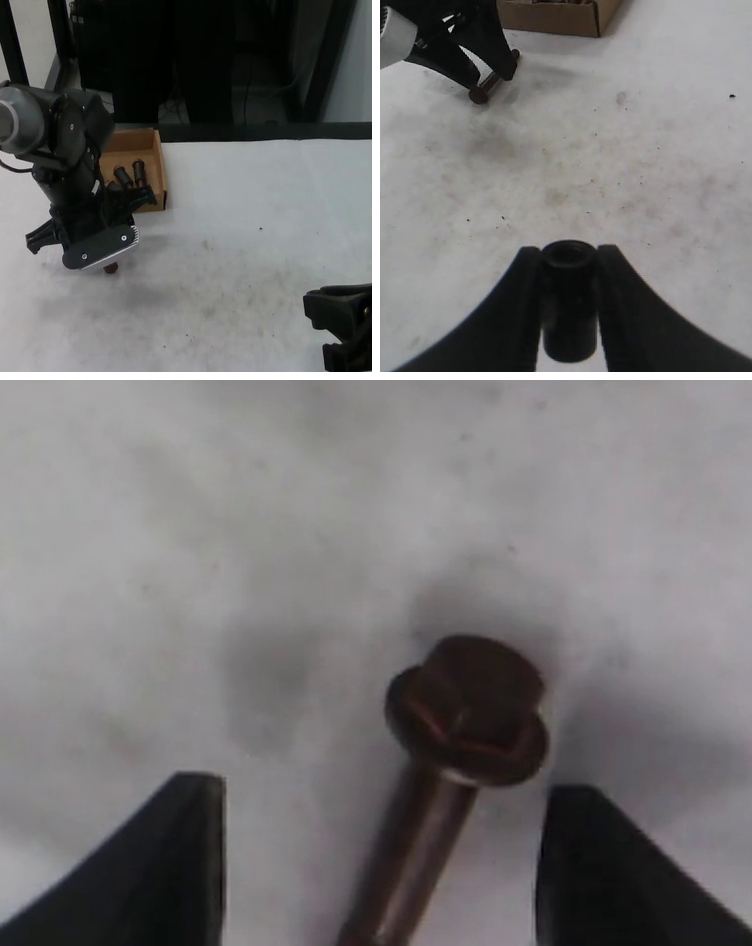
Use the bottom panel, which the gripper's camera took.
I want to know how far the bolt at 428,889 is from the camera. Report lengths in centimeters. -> Looks like 12.9 centimeters.
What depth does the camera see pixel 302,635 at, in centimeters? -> That's 12.7 centimeters.
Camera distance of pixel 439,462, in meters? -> Looks like 0.112 meters.
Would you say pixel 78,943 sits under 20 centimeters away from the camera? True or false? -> True
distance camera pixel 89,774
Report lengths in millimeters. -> 145 millimeters or so.
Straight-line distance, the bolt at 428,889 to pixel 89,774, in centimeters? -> It's about 5.4 centimeters.
